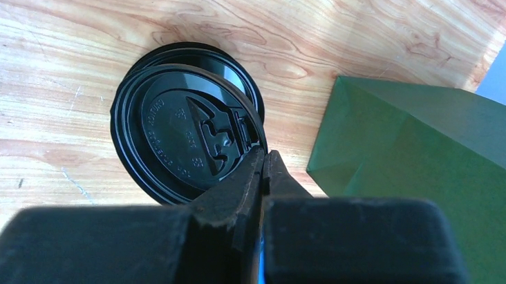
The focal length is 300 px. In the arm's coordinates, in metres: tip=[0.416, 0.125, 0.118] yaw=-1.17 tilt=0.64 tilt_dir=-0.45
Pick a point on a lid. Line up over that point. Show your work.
Lid: at (186, 124)
Going straight down, the gripper lands at: (207, 90)
Error right in the picture ≈ -0.029 m
Error up in the picture ≈ 0.007 m, after correcting for the viewing angle (in raw pixels, the point is below the landing spot)
Picture right, in the arm's axes = (cos(yaw), sin(yaw)) = (cos(-1.17), sin(-1.17)) = (0.390, -0.921)
Picture up, in the arm's axes = (-sin(yaw), cos(yaw)) = (0.921, 0.390)
Move = error right × picture right + error up × picture up = -0.029 × (0.390, -0.921) + 0.007 × (0.921, 0.390) = (-0.005, 0.029) m
Goal = tip + move = (0.416, 0.125) + (-0.005, 0.029) = (0.411, 0.154) m
Distance to move = √((-0.005)² + 0.029²) = 0.029 m
Already lined up (within 0.02 m)? 0.029 ≥ 0.02, so no
